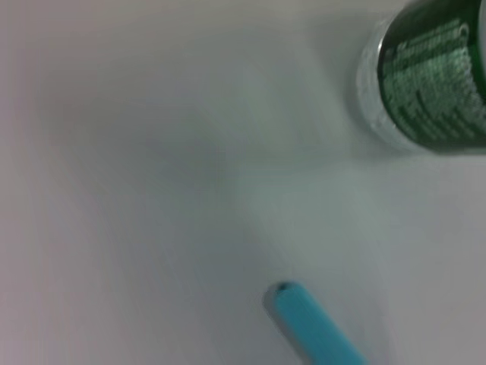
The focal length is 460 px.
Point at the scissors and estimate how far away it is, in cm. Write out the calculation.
Location: (315, 331)
Endpoints: (298, 344), (329, 318)
Span in pixels = √((329 − 298)² + (344 − 318)²) = 40 px
Physical span ≈ 1.6 cm
Distance = focal length × physical span / span in pixels = 460 × 1.6 / 40 = 18.4 cm
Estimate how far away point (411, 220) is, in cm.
19.6
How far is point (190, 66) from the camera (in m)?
0.181
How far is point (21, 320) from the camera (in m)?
0.179
